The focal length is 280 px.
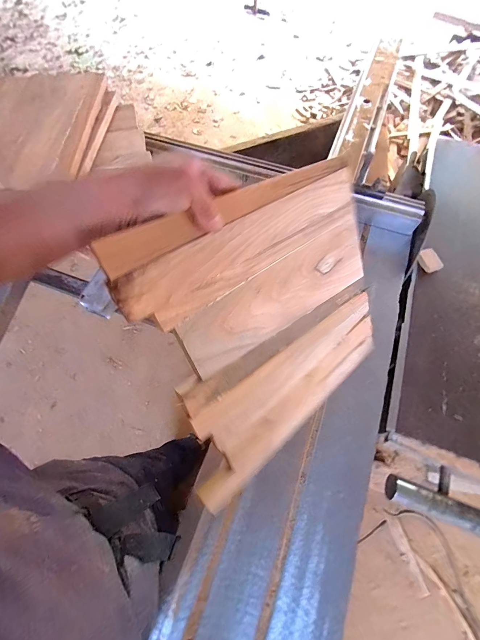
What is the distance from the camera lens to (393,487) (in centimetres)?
56.3

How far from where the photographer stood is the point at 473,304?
0.68m

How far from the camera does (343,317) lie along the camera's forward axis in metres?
0.52

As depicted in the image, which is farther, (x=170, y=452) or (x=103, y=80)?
(x=170, y=452)

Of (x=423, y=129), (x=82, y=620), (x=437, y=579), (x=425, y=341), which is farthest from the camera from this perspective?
(x=423, y=129)

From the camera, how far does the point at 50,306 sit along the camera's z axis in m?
1.66

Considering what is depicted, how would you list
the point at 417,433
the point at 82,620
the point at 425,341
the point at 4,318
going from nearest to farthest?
the point at 82,620 → the point at 417,433 → the point at 425,341 → the point at 4,318

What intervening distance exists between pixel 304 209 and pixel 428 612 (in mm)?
1556

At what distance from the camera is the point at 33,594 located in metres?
0.21

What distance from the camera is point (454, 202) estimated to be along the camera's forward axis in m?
0.82

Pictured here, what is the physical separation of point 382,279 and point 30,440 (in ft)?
5.35

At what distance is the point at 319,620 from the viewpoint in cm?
45.2

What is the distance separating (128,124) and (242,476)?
2.823 ft

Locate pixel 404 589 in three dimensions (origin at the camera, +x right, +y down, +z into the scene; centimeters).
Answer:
(63.4, 104.1, 109.2)

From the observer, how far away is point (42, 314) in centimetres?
164.7

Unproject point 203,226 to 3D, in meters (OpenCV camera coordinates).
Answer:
(-0.040, -0.104, 0.314)

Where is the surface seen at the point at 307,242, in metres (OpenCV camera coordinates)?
(0.102, -0.117, 0.428)

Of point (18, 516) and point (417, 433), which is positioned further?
point (417, 433)

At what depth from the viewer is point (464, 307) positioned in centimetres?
68.0

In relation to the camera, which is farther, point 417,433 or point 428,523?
point 428,523

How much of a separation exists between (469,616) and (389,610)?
0.949ft

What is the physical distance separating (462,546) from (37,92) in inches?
83.70

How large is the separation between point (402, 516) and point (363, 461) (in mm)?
971
